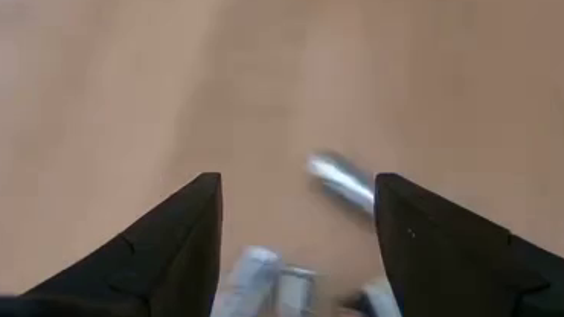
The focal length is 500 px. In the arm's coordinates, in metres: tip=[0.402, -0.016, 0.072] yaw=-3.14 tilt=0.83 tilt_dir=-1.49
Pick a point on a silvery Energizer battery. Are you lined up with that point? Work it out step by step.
Silvery Energizer battery: at (346, 182)
Going straight down, the gripper lands at: (310, 260)
Error right in the image ≈ 0.015 m
Error up in the image ≈ 0.028 m
Image right, in the arm's axes = (cos(yaw), sin(yaw)) = (cos(-3.14), sin(-3.14)) = (-1.000, -0.002)
Image up, in the arm's axes = (-sin(yaw), cos(yaw)) = (0.002, -1.000)
Move = error right × image right + error up × image up = 0.015 × (-1.000, -0.002) + 0.028 × (0.002, -1.000) = (-0.015, -0.028) m
New position = tip + move = (0.402, -0.016) + (-0.015, -0.028) = (0.387, -0.044) m
Length of the move = √((-0.015)² + (-0.028)²) = 0.032 m
Lined up (within 0.02 m)? 0.032 ≥ 0.02, so no
